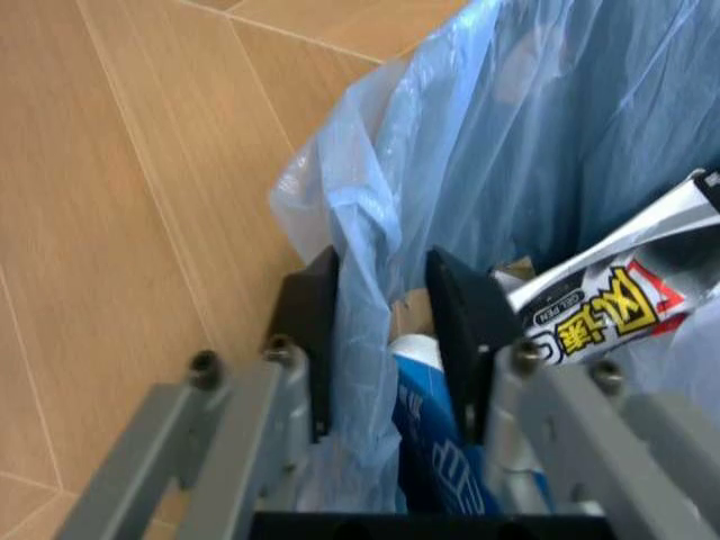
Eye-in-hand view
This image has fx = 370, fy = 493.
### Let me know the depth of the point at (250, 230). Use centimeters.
roughly 37.2 centimeters

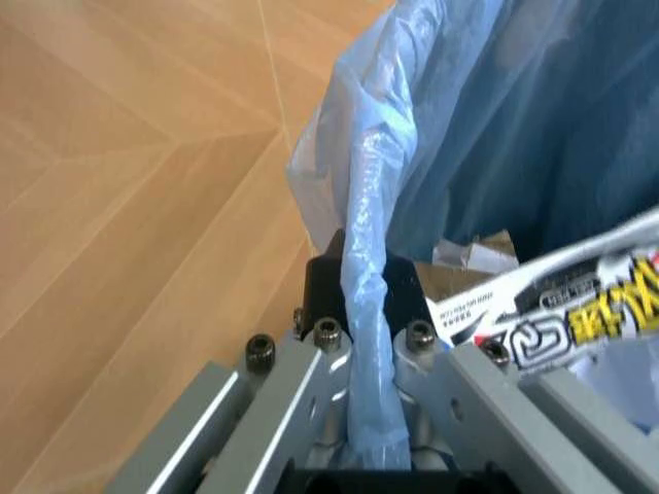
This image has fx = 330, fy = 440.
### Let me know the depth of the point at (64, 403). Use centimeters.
roughly 42.6 centimeters

